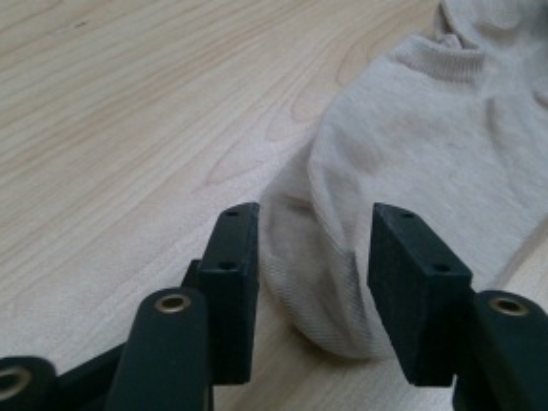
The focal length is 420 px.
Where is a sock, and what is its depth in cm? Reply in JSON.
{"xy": [453, 140], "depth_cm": 16.2}
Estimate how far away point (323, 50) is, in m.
0.195
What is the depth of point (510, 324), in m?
0.064
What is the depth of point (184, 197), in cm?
15.3
